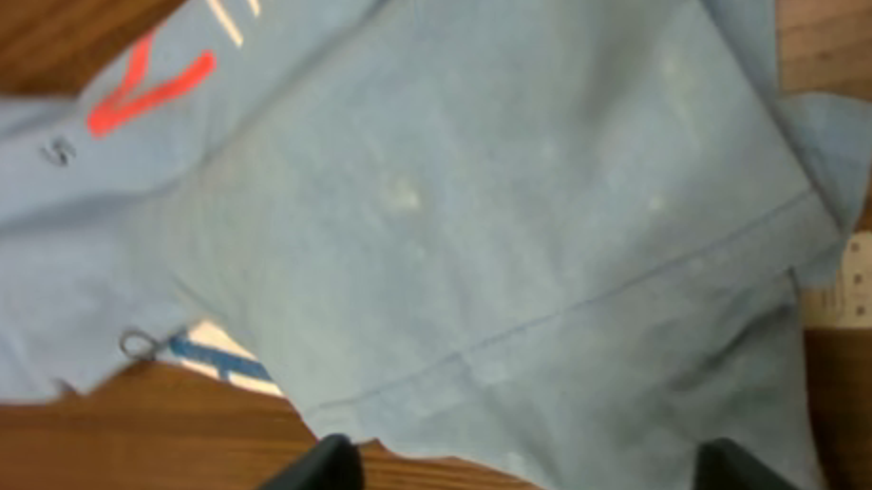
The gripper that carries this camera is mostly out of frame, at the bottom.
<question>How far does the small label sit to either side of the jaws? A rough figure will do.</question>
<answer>Right 0.09 m.</answer>
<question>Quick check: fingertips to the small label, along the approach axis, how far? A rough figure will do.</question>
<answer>About 0.08 m.</answer>
